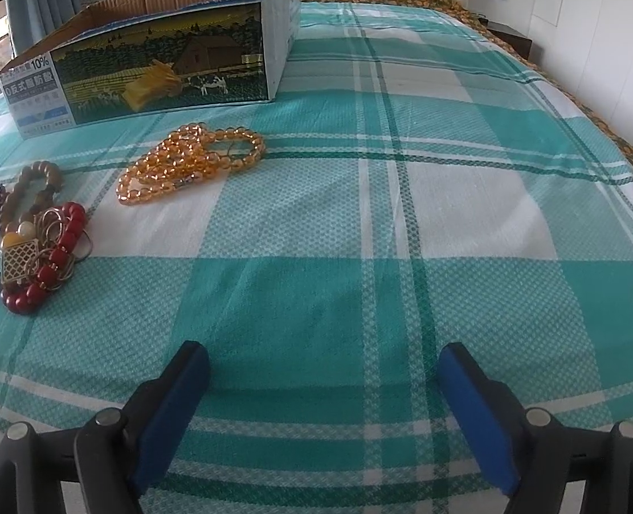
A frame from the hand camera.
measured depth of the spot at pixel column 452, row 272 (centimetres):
14.4
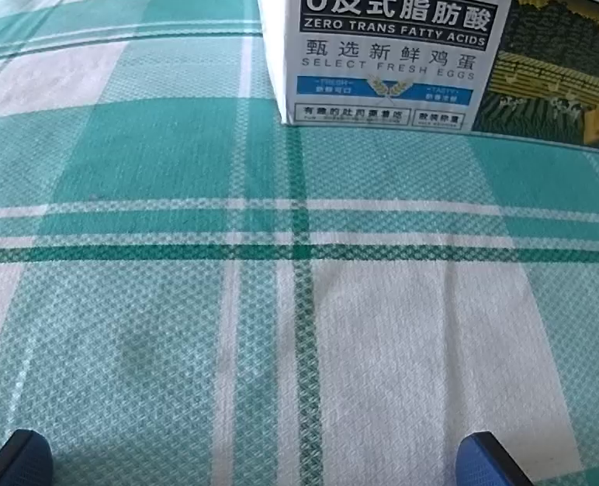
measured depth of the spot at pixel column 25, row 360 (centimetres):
11.7
